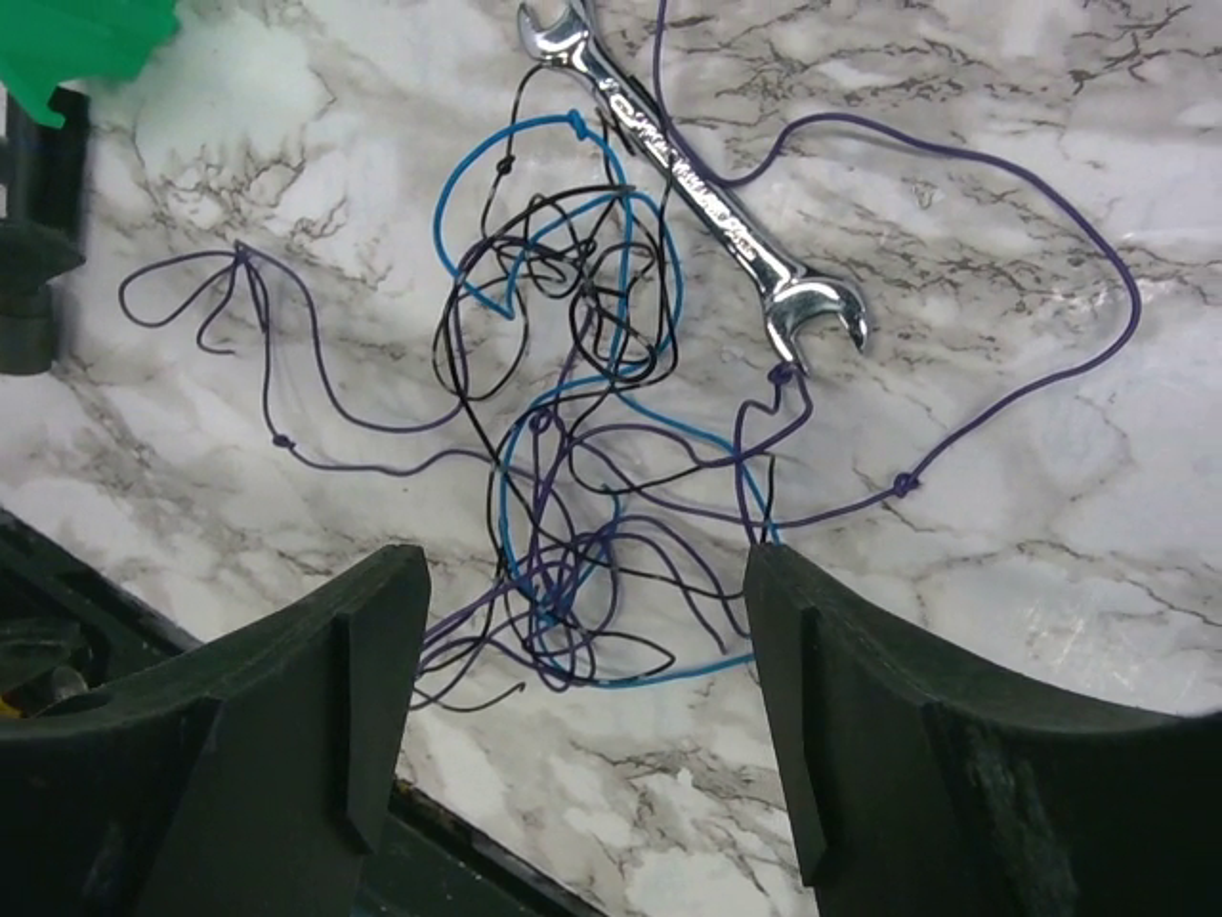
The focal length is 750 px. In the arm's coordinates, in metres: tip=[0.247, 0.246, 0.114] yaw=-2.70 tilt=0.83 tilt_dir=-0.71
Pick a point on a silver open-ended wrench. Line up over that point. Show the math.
Silver open-ended wrench: at (799, 295)
Where the gripper would land: (722, 485)
Error right in the image ≈ 0.025 m
Error up in the image ≈ 0.057 m
Image right, in the arm's axes = (cos(yaw), sin(yaw)) = (cos(-2.70), sin(-2.70)) = (-0.904, -0.427)
Image up, in the arm's axes = (-sin(yaw), cos(yaw)) = (0.427, -0.904)
Move = error right × image right + error up × image up = 0.025 × (-0.904, -0.427) + 0.057 × (0.427, -0.904) = (0.002, -0.062) m
Goal = tip + move = (0.247, 0.246) + (0.002, -0.062) = (0.249, 0.184) m
Length of the move = √(0.002² + (-0.062)²) = 0.062 m
Lined up before the move (within 0.02 m)? 0.062 ≥ 0.02, so no
